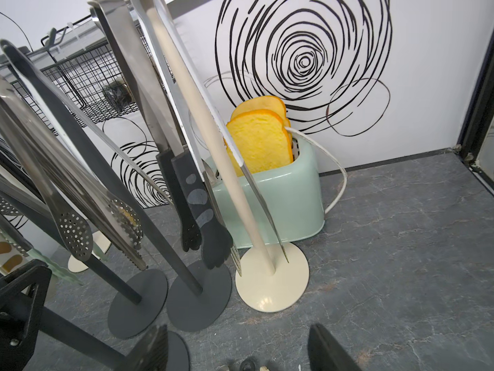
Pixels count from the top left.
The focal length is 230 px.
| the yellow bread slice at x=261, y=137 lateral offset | 3.5 centimeters to the right. |
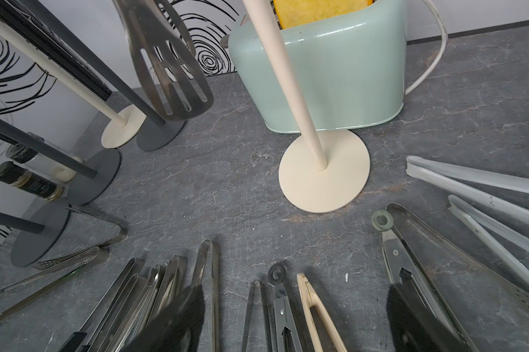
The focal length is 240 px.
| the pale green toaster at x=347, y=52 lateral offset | 5.7 centimeters to the right. |
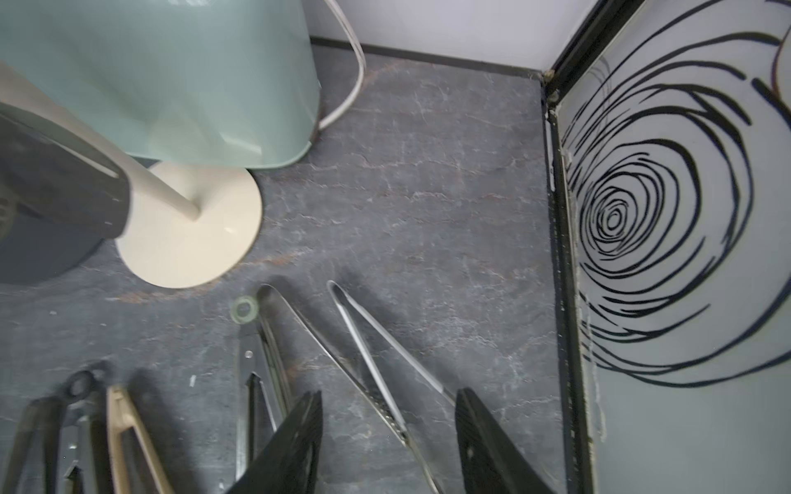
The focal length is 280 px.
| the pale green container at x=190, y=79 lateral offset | 14.0 centimeters to the left. |
